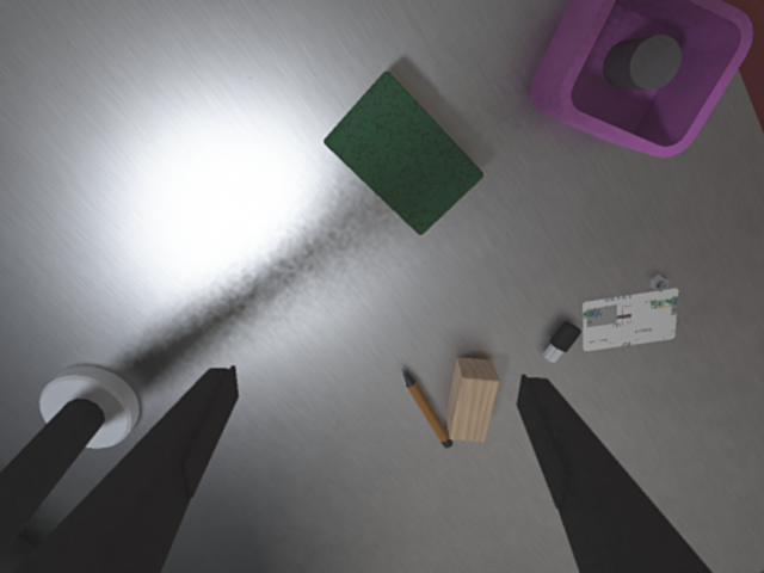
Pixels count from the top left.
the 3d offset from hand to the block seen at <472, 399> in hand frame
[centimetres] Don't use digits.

right by eight centimetres, down by twenty centimetres, forward by twenty-six centimetres

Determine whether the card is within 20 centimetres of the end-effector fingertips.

no

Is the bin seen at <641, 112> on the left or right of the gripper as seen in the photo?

right

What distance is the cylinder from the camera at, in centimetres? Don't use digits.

thirty-two centimetres

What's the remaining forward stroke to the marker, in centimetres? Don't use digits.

twenty-nine centimetres

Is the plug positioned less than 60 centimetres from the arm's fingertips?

yes

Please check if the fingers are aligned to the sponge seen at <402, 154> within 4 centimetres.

yes

